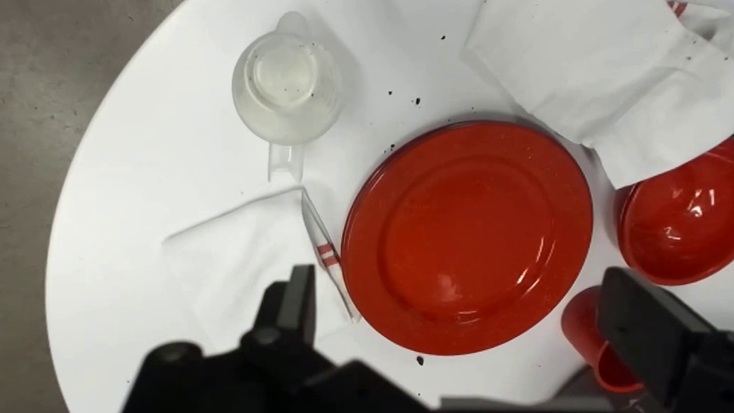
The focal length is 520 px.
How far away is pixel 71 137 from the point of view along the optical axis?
3.714ft

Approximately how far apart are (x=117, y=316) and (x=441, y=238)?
332 mm

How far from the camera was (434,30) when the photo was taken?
46.0 cm

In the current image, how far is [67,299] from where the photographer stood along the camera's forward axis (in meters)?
0.496

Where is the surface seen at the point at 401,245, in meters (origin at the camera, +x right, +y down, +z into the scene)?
(0.033, 0.038, 0.513)

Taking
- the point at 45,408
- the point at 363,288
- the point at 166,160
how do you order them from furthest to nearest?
the point at 45,408, the point at 363,288, the point at 166,160

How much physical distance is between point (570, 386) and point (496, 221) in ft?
0.866

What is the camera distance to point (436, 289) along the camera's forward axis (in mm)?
542

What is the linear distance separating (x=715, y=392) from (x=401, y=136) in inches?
16.23

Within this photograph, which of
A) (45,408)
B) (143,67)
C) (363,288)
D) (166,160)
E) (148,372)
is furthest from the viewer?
(45,408)

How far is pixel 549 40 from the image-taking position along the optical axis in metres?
0.460

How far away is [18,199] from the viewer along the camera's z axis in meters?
1.156

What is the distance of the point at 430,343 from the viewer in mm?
557

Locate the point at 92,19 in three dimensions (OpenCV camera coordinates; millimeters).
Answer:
(-557, -379, 1061)

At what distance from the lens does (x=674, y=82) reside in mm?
454

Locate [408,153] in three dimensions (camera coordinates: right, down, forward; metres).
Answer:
(0.037, -0.047, 0.469)

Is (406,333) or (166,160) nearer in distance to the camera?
(166,160)

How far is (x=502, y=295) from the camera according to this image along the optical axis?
1.827ft

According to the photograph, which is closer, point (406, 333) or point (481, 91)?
point (481, 91)

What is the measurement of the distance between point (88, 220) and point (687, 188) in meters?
0.585

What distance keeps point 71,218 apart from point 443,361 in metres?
0.412

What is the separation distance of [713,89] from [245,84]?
0.385 meters
